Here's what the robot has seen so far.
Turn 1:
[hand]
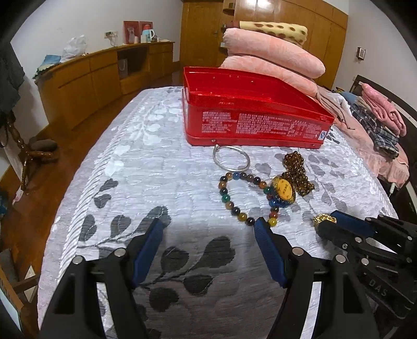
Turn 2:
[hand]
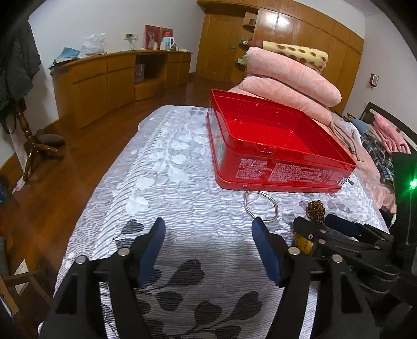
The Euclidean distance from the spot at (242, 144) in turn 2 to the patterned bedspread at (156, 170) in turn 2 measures 11 cm.
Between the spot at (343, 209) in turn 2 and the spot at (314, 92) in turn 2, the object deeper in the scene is the spot at (314, 92) in turn 2.
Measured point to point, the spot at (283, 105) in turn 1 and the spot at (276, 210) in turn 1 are 13 cm apart.
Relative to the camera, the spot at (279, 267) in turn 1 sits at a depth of 7 cm.
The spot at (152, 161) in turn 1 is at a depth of 18 cm.
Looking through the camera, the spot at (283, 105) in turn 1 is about 17 cm away.
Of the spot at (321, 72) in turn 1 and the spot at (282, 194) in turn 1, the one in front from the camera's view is the spot at (282, 194) in turn 1.
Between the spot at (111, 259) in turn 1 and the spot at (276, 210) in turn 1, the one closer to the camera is the spot at (111, 259) in turn 1.
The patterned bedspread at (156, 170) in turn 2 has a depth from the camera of 20 cm.
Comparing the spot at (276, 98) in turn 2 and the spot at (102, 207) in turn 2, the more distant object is the spot at (276, 98) in turn 2.
